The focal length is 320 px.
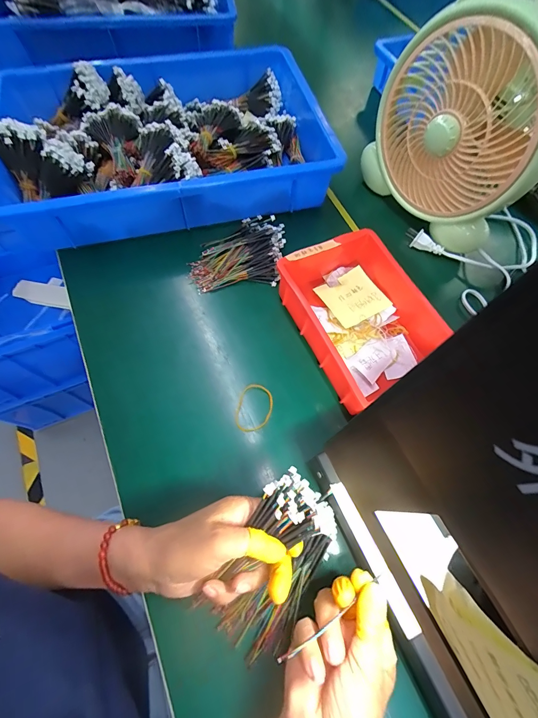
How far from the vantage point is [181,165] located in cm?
41.7

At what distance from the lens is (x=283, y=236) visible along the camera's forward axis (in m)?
0.457

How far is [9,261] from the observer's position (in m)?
0.868

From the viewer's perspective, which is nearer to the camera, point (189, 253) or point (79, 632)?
point (79, 632)

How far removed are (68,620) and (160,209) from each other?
431 millimetres

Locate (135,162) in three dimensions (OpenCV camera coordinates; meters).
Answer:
(-0.195, -0.285, 0.471)

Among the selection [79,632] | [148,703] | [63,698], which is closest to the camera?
[63,698]

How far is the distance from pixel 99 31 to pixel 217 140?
0.357m

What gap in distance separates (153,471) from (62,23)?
757mm

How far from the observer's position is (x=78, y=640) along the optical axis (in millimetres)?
246

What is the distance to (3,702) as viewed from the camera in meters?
0.188

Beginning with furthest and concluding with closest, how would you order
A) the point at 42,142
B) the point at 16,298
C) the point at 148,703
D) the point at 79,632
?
1. the point at 16,298
2. the point at 42,142
3. the point at 148,703
4. the point at 79,632

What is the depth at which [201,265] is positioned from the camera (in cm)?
44.1

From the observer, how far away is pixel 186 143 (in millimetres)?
469

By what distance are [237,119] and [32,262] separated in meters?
0.722

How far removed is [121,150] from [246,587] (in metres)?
0.563

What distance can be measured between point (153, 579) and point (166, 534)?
1.17 inches

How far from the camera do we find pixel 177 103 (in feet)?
1.800

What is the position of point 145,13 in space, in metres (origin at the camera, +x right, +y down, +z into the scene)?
(-0.210, -0.587, 0.551)

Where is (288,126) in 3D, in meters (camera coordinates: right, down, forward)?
(0.033, -0.390, 0.542)

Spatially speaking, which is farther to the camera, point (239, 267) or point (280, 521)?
point (239, 267)

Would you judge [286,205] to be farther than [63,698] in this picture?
Yes

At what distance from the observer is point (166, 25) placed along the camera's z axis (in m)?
0.545
